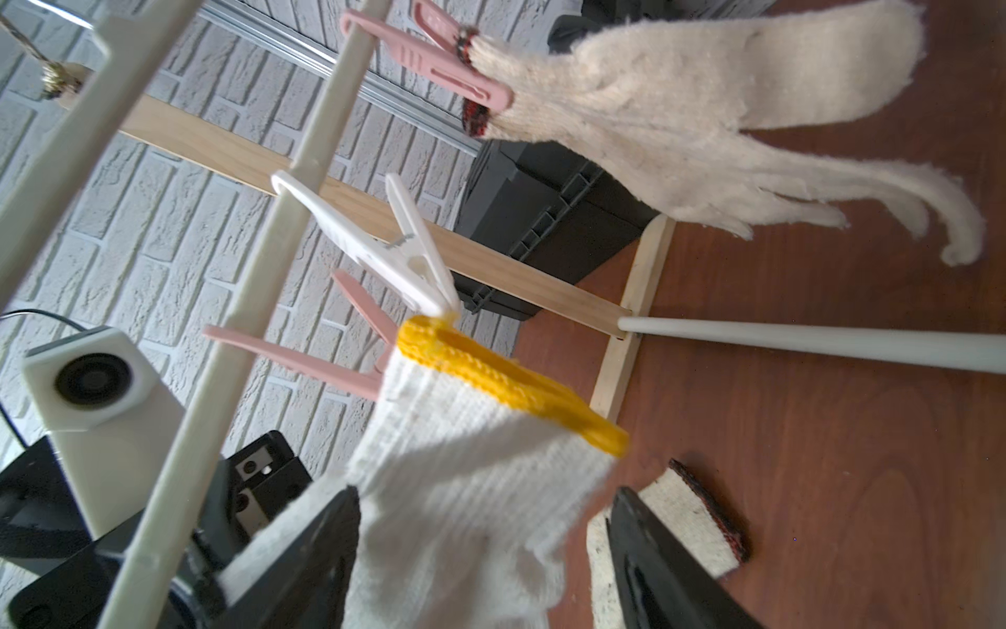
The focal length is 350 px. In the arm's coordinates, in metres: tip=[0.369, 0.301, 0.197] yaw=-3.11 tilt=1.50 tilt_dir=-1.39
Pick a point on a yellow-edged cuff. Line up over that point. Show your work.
Yellow-edged cuff: at (479, 435)
Spot straight below the gripper: (487, 510)
Gap right in the picture ≈ 0.018 m (measured in the arm's xy plane; from this camera angle, the point appears left of the landing spot)
Gap up in the picture ≈ 0.007 m
Picture right, in the arm's axes = (cos(yaw), sin(yaw)) = (cos(-3.11), sin(-3.11)) = (-1.000, -0.032)
Picture up, in the arm's axes = (-sin(yaw), cos(yaw)) = (0.032, -1.000)
Move = gap right * picture right + gap up * picture up = 0.018 * (-1.000, -0.032) + 0.007 * (0.032, -1.000) = (-0.018, -0.008) m
New position = tip + move = (0.369, 0.301) + (-0.018, -0.008) = (0.351, 0.293) m
Distance to move = sqrt((-0.018)^2 + (-0.008)^2) = 0.01970 m
Lined up to begin with (within 0.02 m)? 0.01970 < 0.02, so yes
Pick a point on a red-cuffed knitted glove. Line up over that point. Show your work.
Red-cuffed knitted glove: at (653, 109)
Spot straight below the gripper: (487, 510)
Gap right in the picture ≈ 0.095 m
Gap up in the picture ≈ 0.100 m
Picture right, in the arm's axes = (cos(yaw), sin(yaw)) = (cos(-3.11), sin(-3.11)) = (-1.000, -0.032)
Picture up, in the arm's axes = (-sin(yaw), cos(yaw)) = (0.032, -1.000)
Move = gap right * picture right + gap up * picture up = 0.095 * (-1.000, -0.032) + 0.100 * (0.032, -1.000) = (-0.092, -0.103) m
New position = tip + move = (0.369, 0.301) + (-0.092, -0.103) = (0.277, 0.198) m
Distance to move = sqrt((-0.092)^2 + (-0.103)^2) = 0.138 m
Lined up to begin with (within 0.02 m)? 0.138 >= 0.02, so no
